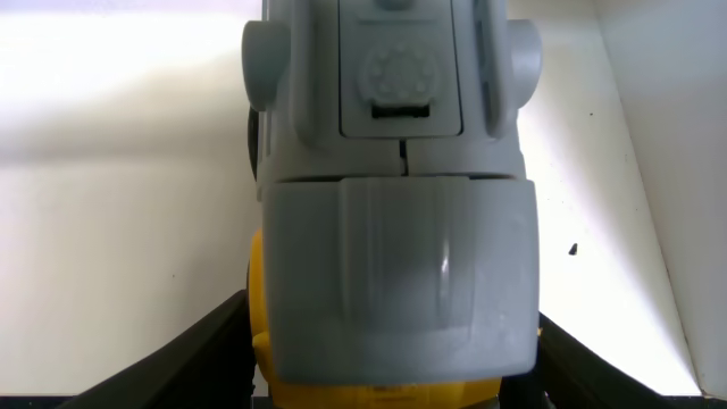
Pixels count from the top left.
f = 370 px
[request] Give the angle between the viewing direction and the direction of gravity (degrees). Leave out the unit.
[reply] 18
